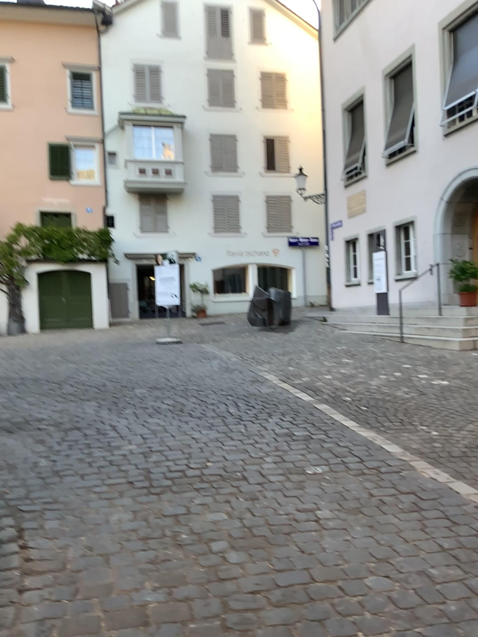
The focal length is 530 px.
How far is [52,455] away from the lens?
164 inches

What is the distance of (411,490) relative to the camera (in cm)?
343

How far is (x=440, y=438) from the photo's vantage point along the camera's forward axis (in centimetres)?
454

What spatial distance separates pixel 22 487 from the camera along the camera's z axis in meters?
3.50

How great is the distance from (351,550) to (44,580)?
1.45m

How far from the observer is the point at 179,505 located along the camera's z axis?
319cm

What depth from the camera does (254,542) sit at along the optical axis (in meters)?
2.71

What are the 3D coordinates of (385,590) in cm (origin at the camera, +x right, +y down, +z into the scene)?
(64, 121, 230)

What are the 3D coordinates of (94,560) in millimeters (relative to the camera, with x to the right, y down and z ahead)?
(-687, 1191, 2537)

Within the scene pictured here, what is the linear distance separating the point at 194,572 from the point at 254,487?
1084mm

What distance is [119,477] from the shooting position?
366 centimetres

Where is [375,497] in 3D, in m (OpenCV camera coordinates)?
(0.86, 1.16, 3.31)

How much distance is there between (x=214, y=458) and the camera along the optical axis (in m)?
4.07

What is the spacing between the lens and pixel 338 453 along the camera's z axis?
13.7ft
